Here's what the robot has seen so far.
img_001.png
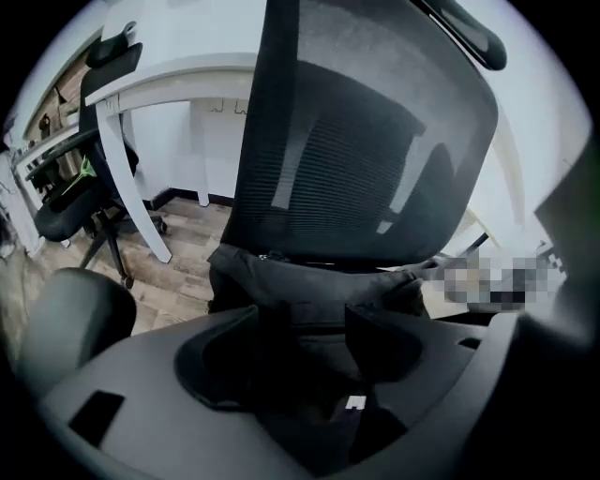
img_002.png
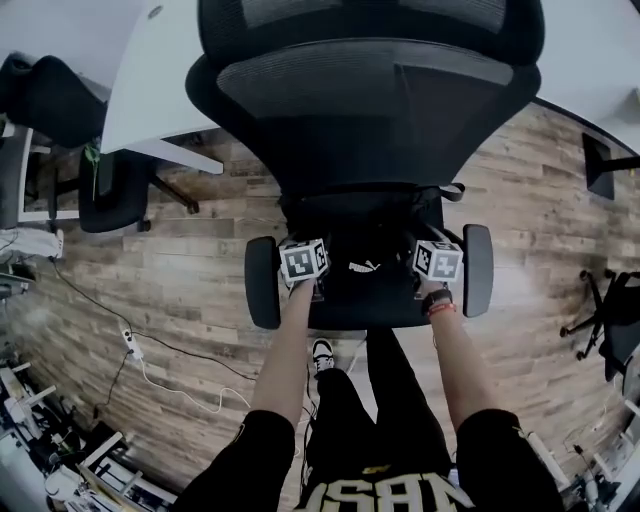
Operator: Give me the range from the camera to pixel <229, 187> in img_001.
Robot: 818 millimeters
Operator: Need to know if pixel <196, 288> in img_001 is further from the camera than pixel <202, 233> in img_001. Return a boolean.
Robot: false
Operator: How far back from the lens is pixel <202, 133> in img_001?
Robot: 580 millimeters
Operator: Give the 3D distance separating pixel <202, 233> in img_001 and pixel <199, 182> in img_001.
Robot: 361 millimeters
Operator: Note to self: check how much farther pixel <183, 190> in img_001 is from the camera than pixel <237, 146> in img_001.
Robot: 150 millimeters
